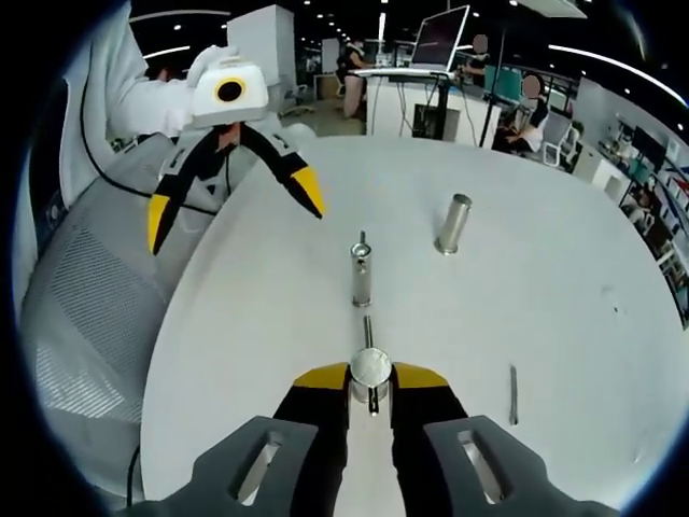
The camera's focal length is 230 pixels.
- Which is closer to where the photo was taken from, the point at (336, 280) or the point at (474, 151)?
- The point at (336, 280) is closest.
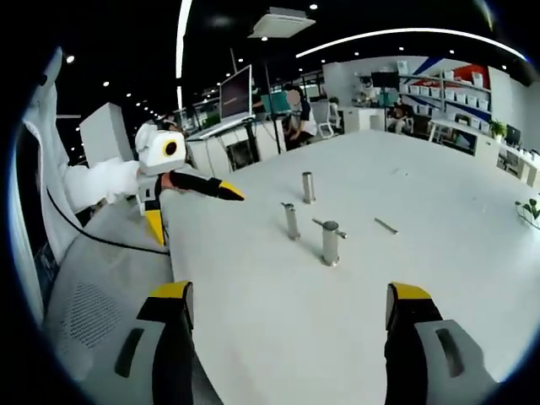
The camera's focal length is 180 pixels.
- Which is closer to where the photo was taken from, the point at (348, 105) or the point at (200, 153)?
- The point at (200, 153) is closest.
